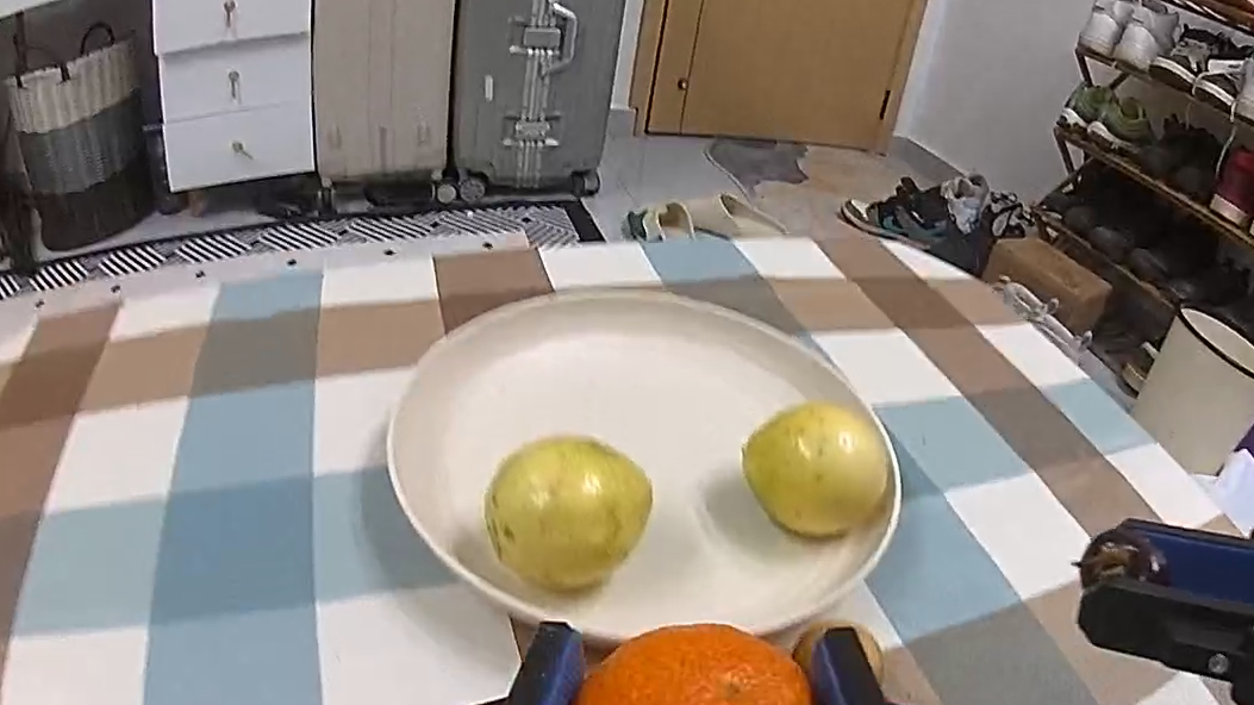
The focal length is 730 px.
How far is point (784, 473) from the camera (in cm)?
25.6
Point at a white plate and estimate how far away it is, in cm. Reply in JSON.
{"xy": [653, 373], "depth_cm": 34.5}
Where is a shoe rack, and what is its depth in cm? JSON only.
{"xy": [1089, 147], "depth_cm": 137.2}
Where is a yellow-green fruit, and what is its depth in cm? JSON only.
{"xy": [567, 507], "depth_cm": 21.2}
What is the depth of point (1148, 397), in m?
1.141
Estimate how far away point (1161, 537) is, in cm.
17.1
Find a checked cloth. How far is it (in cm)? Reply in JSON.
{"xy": [150, 582], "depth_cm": 20.8}
